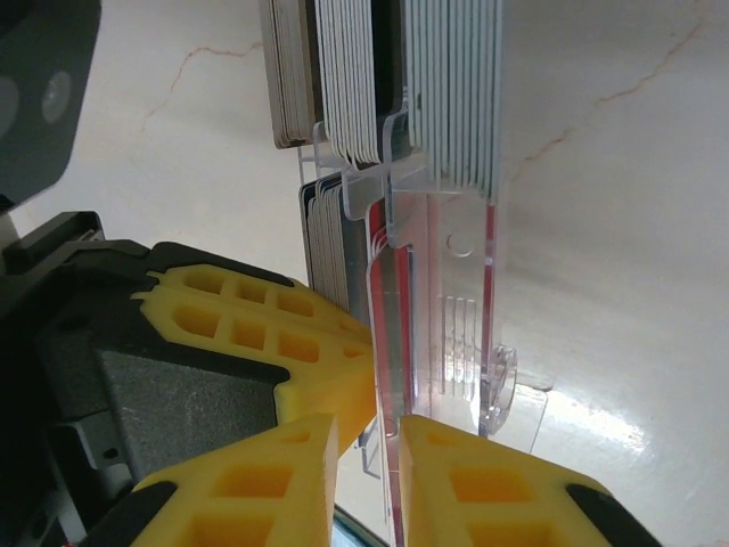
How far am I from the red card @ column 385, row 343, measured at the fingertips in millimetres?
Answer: 22mm.
